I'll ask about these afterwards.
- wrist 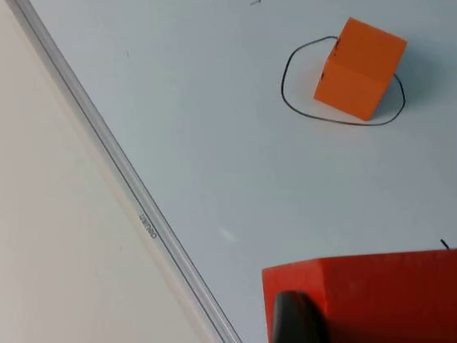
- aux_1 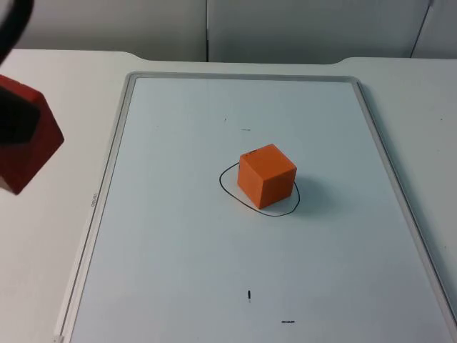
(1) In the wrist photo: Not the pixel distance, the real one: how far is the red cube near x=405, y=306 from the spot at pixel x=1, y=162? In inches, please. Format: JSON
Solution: {"estimate_in": 14.6}
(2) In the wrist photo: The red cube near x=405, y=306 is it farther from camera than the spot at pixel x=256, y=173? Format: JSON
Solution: {"estimate": false}
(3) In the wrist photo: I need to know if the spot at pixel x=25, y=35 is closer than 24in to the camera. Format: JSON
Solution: {"estimate": true}
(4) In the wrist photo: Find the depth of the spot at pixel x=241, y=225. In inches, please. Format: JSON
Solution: {"estimate_in": 15.3}
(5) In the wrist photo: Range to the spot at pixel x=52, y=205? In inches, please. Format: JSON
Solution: {"estimate_in": 15.5}
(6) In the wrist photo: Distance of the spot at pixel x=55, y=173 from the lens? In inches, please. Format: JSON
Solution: {"estimate_in": 15.9}
